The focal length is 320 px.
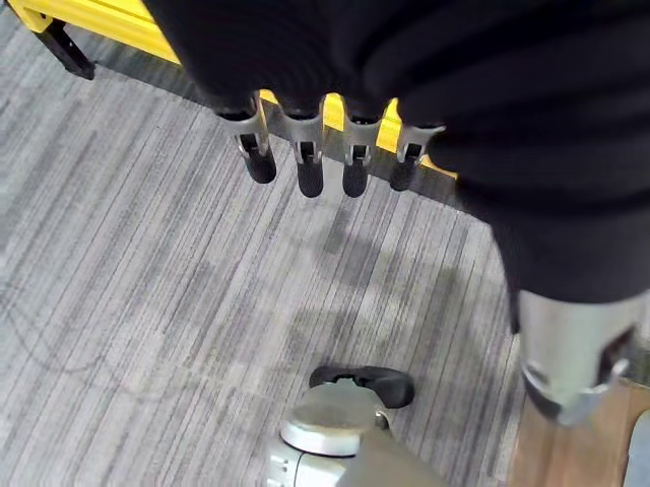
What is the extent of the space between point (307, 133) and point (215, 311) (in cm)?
50.3

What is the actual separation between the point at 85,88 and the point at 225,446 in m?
0.735

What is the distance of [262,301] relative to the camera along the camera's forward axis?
0.587 metres

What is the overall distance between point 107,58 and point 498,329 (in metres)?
0.943

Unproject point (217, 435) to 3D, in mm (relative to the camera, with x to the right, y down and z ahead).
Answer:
(-200, 304, 554)

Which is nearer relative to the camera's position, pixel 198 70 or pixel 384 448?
pixel 198 70

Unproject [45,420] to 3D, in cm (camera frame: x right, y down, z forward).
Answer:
(-49.0, 27.1, 53.4)

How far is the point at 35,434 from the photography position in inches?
20.85

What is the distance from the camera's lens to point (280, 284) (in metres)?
0.593

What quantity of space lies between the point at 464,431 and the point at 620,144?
0.646 m

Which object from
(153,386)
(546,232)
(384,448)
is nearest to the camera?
(546,232)

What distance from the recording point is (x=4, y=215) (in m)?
0.574

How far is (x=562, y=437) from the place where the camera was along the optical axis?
511 millimetres

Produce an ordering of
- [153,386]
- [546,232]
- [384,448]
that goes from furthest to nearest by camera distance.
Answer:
[153,386] > [384,448] > [546,232]

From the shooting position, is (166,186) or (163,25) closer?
(163,25)

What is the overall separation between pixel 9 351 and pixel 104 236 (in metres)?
0.251

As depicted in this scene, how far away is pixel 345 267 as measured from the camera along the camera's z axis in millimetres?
602

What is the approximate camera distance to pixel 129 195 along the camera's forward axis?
0.602 meters

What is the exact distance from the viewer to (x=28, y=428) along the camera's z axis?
1.740ft

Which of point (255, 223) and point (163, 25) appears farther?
point (255, 223)

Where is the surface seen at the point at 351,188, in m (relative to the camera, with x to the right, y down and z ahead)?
(0.012, -0.046, 0.200)

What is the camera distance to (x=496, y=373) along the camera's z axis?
58.7cm

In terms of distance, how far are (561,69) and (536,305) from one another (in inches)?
2.10
